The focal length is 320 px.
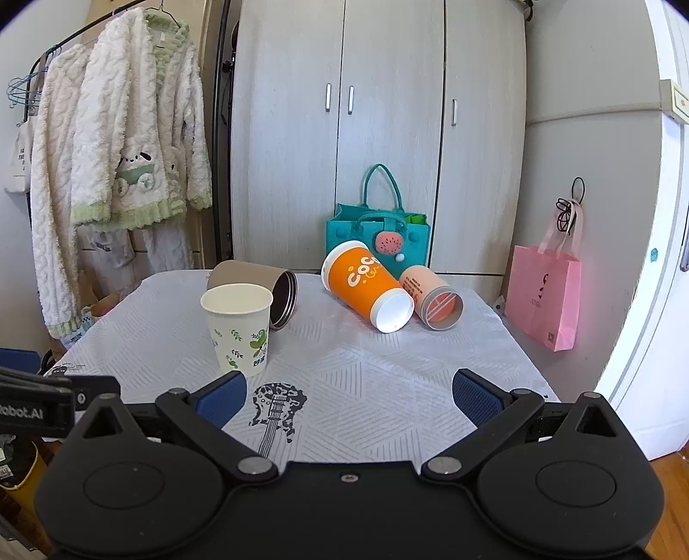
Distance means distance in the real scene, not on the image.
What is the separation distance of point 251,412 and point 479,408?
0.707 ft

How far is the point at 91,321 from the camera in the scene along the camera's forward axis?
871mm

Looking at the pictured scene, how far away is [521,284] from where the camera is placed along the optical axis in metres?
0.935

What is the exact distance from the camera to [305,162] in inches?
37.53

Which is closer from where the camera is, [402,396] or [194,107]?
[402,396]

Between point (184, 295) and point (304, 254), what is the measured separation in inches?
25.57

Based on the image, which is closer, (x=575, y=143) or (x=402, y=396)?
(x=402, y=396)

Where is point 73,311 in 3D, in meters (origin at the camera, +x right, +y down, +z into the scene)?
(-0.838, 0.033, 0.710)

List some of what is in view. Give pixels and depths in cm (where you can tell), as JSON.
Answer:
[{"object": "orange cup", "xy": [366, 284], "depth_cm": 40.6}, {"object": "table", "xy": [387, 387], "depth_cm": 30.8}, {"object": "white cup", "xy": [239, 327], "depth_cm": 27.6}, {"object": "brown cup", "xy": [258, 280]}, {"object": "pink cup", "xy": [430, 297], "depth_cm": 40.1}]

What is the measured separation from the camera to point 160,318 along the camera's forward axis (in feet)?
1.289

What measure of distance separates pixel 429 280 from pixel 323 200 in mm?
680

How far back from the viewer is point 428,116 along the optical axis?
3.005 feet

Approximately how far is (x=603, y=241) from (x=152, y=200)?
1169mm

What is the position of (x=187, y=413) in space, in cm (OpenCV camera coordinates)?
(-4.2, 3.0, 7.3)

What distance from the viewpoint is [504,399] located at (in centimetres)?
9.0

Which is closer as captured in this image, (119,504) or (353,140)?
(119,504)

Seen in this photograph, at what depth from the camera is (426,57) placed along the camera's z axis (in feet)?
2.694

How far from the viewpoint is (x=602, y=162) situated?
604 millimetres
